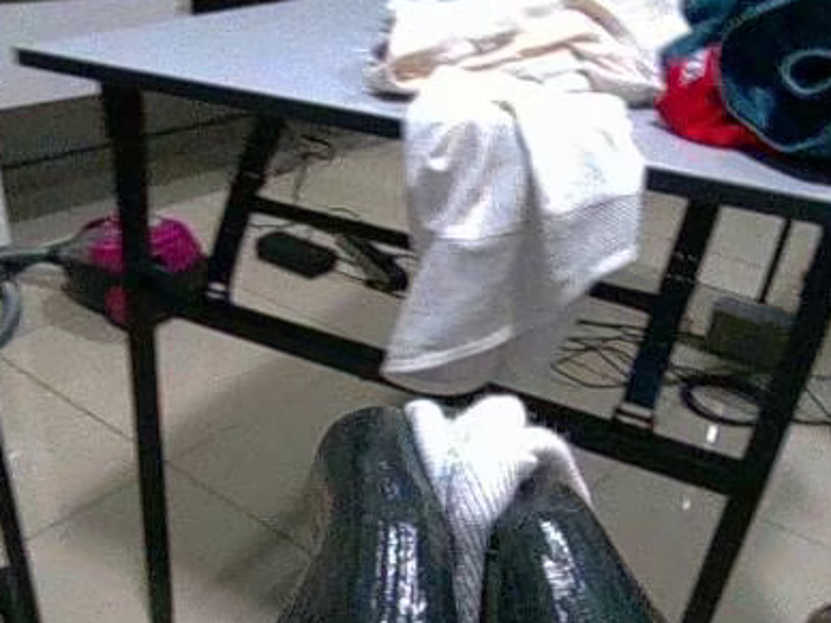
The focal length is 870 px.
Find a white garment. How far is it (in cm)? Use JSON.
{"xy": [523, 172], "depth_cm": 55.1}
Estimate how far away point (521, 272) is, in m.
0.574
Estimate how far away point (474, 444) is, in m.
0.081
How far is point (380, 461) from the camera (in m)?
0.078
